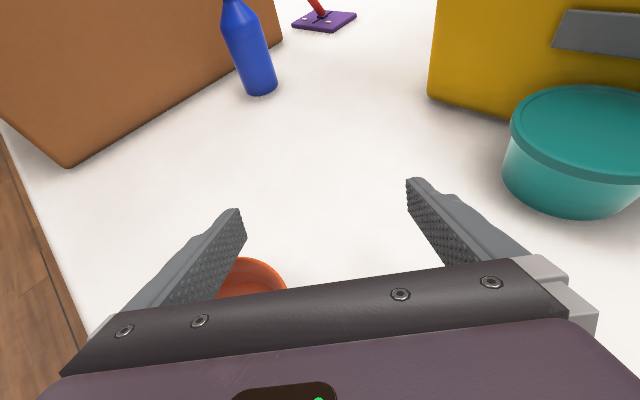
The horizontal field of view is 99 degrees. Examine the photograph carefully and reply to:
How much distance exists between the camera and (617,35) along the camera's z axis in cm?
21.5

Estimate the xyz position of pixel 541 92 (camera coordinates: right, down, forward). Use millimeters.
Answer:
(200, -97, 250)

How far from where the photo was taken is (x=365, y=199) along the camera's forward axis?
0.956ft

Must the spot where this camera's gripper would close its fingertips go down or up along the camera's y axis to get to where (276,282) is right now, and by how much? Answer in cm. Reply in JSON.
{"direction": "down", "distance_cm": 5.4}

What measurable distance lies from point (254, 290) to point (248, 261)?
1.36 inches

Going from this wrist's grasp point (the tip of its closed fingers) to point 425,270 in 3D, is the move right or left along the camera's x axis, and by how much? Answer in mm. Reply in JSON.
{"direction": "right", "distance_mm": 25}

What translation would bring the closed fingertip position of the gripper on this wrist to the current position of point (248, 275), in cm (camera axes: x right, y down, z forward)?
(-6.0, 5.4, 3.8)

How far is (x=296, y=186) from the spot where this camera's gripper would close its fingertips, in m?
0.141

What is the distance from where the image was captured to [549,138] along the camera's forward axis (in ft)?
0.709

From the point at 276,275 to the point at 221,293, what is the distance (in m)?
0.064

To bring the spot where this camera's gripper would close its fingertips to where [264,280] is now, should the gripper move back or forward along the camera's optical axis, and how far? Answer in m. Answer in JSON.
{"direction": "forward", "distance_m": 0.034}

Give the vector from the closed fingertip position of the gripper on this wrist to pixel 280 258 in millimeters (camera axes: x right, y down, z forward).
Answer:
(-40, 49, 79)

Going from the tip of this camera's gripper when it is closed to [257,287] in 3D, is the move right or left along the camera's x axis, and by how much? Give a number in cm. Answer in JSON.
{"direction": "left", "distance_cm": 5.4}

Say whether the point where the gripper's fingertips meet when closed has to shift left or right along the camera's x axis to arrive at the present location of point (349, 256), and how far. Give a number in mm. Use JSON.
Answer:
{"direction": "right", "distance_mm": 25}

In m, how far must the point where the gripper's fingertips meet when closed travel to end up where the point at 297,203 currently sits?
0.122

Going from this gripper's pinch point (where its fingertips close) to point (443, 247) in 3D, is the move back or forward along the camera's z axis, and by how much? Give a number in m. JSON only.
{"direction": "back", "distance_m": 0.062}

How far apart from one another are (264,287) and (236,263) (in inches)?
1.23

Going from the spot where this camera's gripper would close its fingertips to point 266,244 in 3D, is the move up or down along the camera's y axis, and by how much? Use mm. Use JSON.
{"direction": "down", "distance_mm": 38}

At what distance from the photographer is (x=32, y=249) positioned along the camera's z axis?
56.84 inches

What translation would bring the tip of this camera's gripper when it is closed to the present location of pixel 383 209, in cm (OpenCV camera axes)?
(6.2, 0.3, 9.4)
